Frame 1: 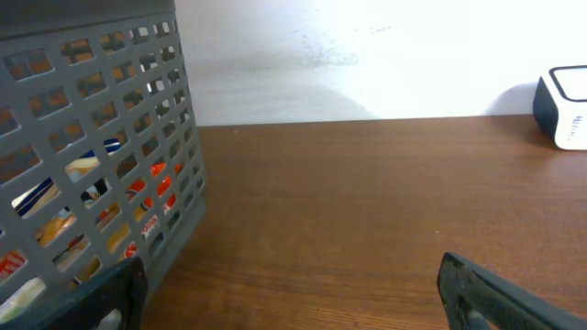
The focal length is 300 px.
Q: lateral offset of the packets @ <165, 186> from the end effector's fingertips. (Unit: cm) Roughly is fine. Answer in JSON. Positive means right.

{"right_cm": -13}

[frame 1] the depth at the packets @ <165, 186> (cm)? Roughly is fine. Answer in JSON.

{"value_cm": 31}

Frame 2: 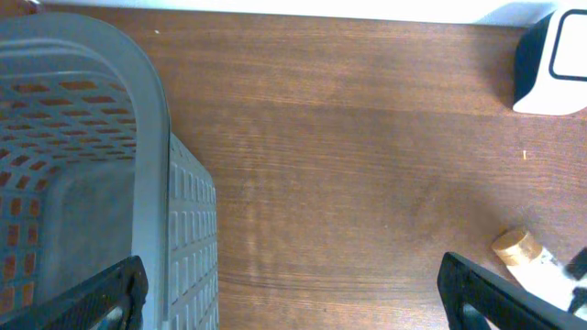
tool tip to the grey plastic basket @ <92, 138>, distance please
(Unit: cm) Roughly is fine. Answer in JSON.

{"value_cm": 34}

